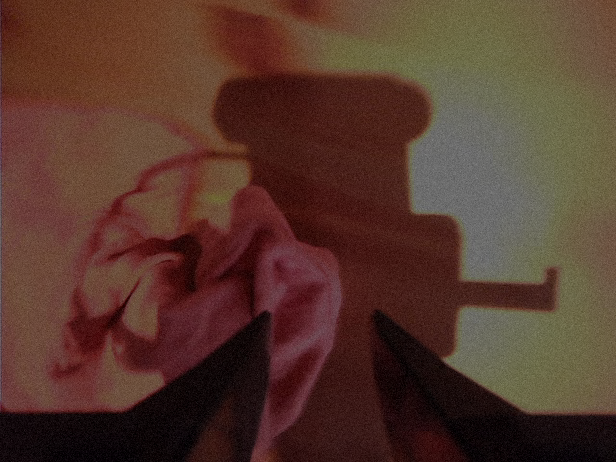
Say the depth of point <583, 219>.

7.1 in

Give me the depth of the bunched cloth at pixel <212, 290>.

6.3 in

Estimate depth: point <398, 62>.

7.4 in

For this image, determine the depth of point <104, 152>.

8.4 in

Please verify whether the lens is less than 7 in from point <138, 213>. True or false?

False

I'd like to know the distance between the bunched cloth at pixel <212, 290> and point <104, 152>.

4.0 in

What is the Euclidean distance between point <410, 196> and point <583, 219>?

2.8 in

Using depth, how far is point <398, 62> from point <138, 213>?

5.5 in

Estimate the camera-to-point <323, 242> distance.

7.9 in

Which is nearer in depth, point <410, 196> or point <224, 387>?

Point <224, 387>

